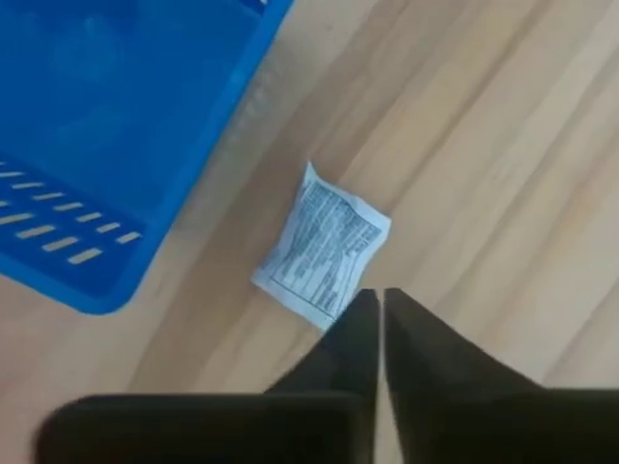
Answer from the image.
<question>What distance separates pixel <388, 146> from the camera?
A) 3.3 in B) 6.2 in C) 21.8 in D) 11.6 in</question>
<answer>B)</answer>
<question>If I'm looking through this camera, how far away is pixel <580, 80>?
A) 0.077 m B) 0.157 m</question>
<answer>B)</answer>
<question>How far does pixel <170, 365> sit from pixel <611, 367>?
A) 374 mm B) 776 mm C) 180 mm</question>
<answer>C)</answer>
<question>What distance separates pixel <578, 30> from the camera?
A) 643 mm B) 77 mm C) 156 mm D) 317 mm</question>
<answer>C)</answer>
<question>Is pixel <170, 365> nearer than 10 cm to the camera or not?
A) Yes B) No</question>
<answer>B)</answer>
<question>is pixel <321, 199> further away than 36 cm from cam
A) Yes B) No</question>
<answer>B)</answer>
